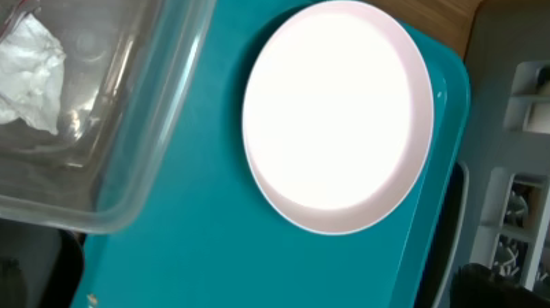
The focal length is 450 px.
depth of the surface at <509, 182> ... 0.39m
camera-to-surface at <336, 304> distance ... 0.41m
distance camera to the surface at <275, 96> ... 0.35m
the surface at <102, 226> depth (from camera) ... 0.20m
